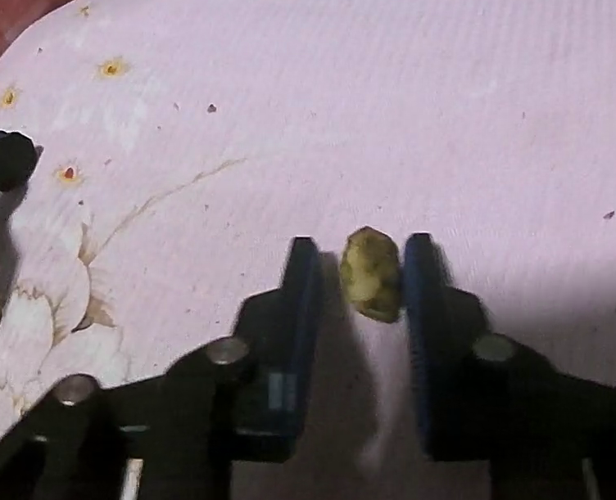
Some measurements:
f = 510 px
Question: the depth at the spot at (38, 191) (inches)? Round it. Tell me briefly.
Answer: Depth: 7 inches.

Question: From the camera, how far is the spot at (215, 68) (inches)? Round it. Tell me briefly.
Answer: 7 inches or so.

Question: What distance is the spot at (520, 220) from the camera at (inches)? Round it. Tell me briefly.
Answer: Looks like 4 inches.

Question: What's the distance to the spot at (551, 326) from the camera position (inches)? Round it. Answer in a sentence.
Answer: I'd say 4 inches.

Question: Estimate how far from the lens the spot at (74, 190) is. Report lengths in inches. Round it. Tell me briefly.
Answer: Depth: 7 inches.

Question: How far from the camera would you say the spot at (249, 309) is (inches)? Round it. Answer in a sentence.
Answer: The depth is 4 inches.

